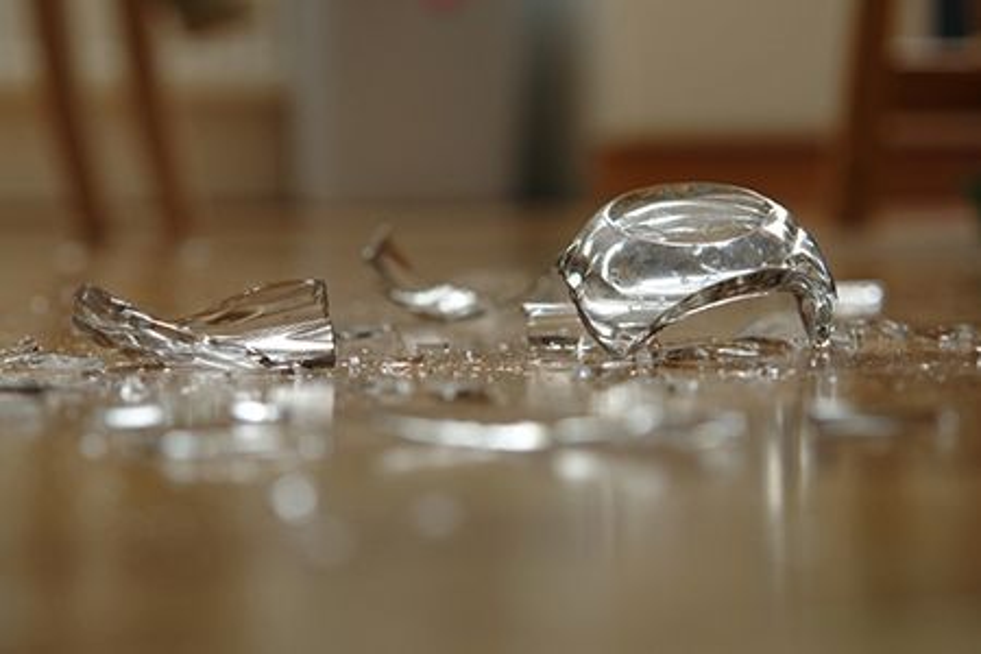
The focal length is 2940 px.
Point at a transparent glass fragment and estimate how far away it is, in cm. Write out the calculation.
Location: (689, 262)
Edges: (559, 269), (820, 253)
Apparent size = √((820 - 559)² + (269 - 253)²) = 261 px
Real size ≈ 6.3 cm
Distance = focal length · real size / apparent size = 2940 · 6.3 / 261 = 71.0 cm
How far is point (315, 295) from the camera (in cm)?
71.4
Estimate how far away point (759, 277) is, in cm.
70.9
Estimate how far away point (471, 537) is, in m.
0.502
